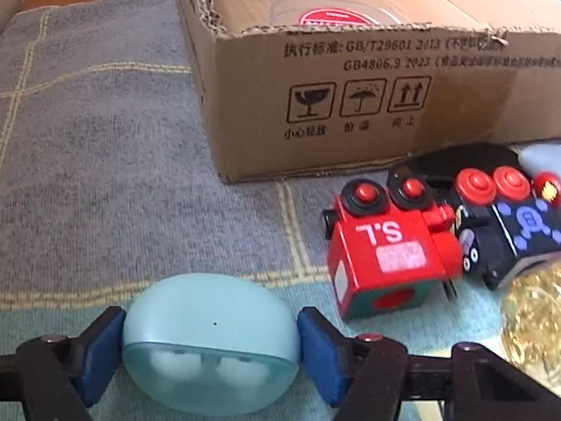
The pale blue earbud case width in millimetres? Just the number.

54

depth of the open cardboard box
I need it in millimetres. Just the number.

182

How much distance separates the camera from the pale blue earbud case in millimetres? Just the number.

126

Between the red toy train at (389, 254) and the black toy train at (510, 226), how far is it in millimetres? Just the number.

61

